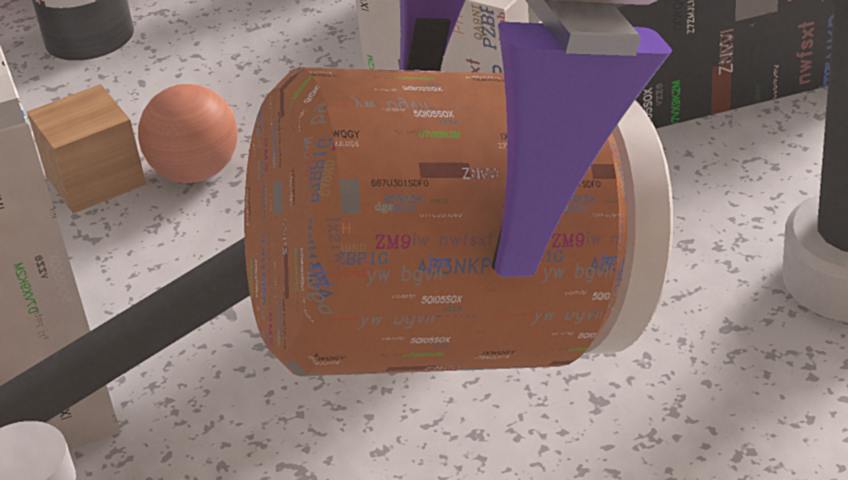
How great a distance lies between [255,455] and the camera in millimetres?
758

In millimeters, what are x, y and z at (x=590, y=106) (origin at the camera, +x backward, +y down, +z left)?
(-396, -33, -41)

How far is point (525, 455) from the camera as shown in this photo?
0.742 metres

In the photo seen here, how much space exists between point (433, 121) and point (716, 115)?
52.8cm

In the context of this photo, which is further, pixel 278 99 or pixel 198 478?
pixel 198 478

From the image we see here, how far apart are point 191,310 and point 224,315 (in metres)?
0.188

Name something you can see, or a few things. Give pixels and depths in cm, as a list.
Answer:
- block (87, 148): 90.3 cm
- jar (422, 228): 42.7 cm

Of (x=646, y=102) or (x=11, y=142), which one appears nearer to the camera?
(x=11, y=142)

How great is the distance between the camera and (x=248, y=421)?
776 mm

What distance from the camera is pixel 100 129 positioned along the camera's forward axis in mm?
902

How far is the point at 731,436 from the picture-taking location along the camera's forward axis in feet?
2.426

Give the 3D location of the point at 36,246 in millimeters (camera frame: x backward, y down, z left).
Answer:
(-699, 3, 168)

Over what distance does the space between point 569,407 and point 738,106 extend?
262mm

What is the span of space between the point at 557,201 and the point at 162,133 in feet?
1.691

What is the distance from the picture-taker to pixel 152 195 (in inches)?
36.50

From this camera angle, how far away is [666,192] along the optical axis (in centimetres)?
45.7

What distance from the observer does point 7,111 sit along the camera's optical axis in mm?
671

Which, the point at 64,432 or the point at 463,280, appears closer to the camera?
the point at 463,280
